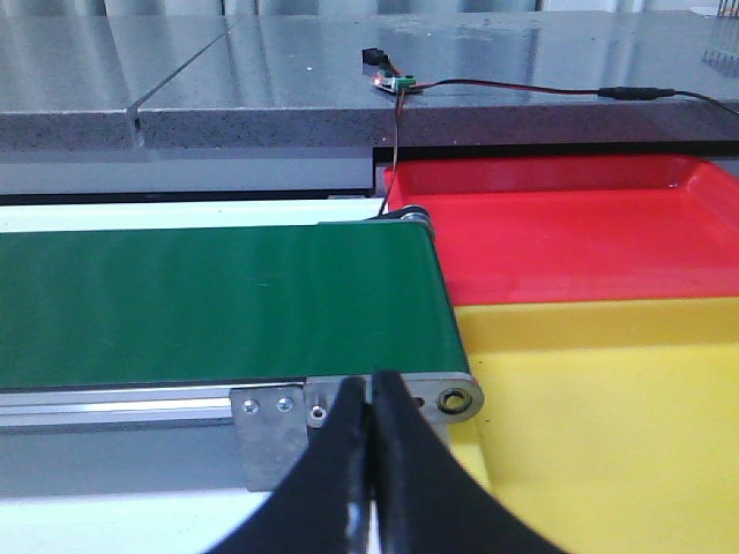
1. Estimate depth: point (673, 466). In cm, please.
29.6cm.
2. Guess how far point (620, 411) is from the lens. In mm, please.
328mm.
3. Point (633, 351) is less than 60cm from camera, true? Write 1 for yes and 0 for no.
1
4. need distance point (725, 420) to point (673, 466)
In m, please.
0.054m.
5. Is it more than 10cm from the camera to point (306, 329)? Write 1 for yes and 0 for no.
1
